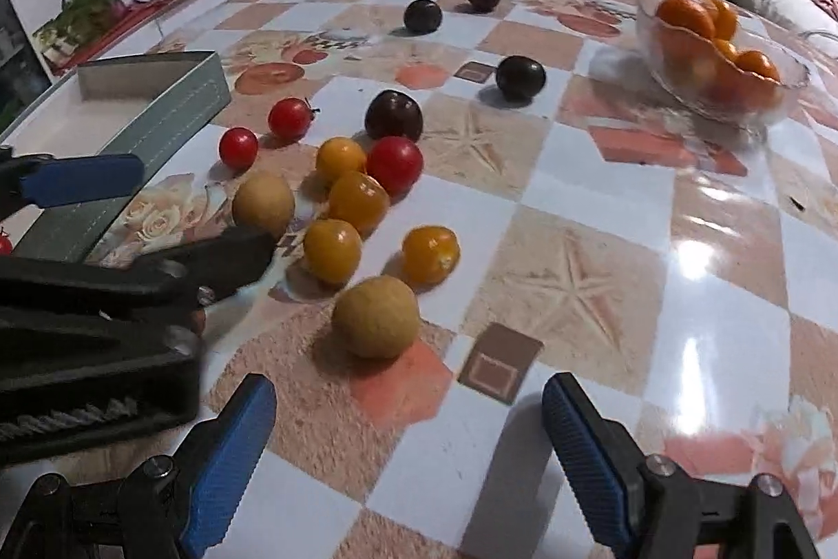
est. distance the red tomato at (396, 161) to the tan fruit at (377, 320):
7.0cm.
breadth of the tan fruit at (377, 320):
2.6cm.
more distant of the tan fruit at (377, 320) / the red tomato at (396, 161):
The red tomato.
